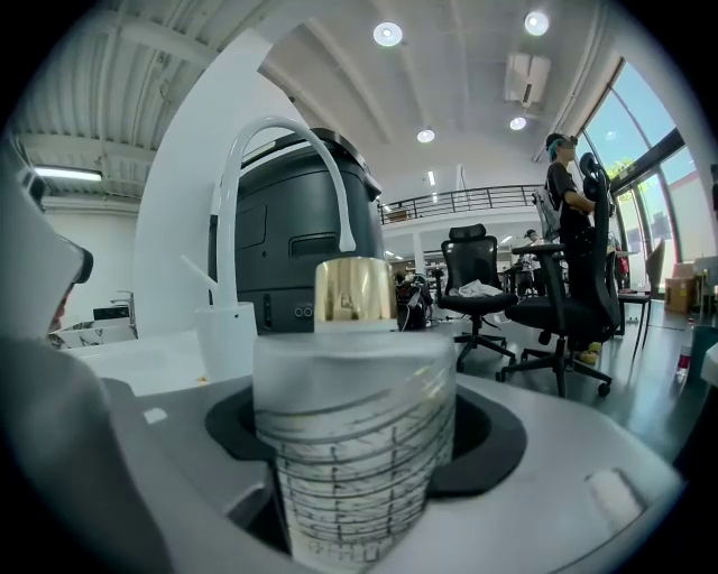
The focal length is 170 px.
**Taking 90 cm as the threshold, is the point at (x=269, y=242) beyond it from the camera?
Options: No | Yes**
No

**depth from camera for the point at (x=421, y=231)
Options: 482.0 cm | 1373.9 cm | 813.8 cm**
482.0 cm

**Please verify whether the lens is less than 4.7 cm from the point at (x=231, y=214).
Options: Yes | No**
No

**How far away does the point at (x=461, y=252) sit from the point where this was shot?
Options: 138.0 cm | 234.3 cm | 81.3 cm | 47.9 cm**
138.0 cm

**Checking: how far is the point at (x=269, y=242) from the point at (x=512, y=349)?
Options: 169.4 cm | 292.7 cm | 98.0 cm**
169.4 cm

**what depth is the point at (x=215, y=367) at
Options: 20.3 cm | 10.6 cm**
10.6 cm

